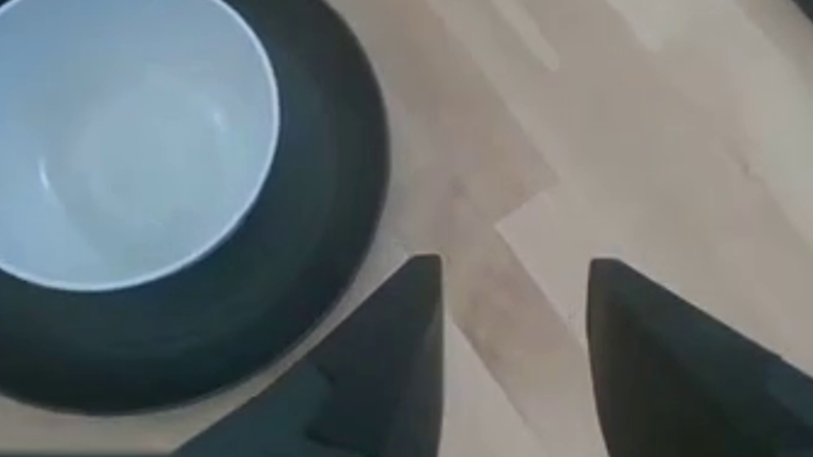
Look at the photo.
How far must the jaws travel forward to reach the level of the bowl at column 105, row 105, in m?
0.290 meters
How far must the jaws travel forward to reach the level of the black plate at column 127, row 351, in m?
0.210 meters
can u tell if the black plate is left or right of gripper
left
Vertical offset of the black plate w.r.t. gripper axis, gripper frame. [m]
0.147 meters down
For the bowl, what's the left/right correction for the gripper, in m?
0.188 meters left
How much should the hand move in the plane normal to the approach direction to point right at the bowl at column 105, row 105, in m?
0.188 meters left / 0.053 meters down
